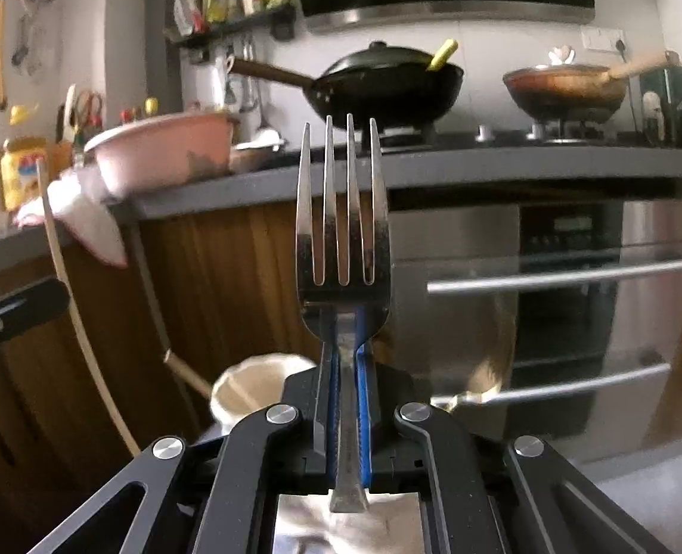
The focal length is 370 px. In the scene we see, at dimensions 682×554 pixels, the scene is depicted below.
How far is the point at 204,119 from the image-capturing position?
0.537 meters

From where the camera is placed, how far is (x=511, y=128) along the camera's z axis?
94.9cm

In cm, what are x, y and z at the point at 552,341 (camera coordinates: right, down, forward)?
(36.2, 11.6, 55.3)

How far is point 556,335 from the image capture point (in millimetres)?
548

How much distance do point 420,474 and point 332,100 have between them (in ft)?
2.289

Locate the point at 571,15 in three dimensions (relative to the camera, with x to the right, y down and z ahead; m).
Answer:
(0.687, -0.766, 0.719)

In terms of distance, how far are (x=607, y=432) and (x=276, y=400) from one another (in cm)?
74.5

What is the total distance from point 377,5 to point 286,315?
2.866ft

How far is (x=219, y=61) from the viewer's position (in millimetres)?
1001

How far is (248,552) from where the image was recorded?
1.83 inches

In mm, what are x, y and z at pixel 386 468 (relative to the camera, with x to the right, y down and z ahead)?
(9, 41, 70)

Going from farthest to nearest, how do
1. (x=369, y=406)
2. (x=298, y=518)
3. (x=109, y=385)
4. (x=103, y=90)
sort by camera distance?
(x=103, y=90)
(x=109, y=385)
(x=298, y=518)
(x=369, y=406)

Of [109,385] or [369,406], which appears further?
[109,385]

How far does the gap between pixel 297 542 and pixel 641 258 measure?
2.104 ft

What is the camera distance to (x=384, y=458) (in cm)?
7.3

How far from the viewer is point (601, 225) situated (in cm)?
47.1

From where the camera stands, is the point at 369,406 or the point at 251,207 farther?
the point at 251,207

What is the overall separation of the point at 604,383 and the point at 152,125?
880 mm

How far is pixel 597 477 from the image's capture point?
64.6 centimetres

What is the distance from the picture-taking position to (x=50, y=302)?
5.07 inches

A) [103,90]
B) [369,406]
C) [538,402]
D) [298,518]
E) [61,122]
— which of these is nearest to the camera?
[369,406]

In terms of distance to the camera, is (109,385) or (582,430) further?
(582,430)

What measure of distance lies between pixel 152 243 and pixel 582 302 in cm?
78.1
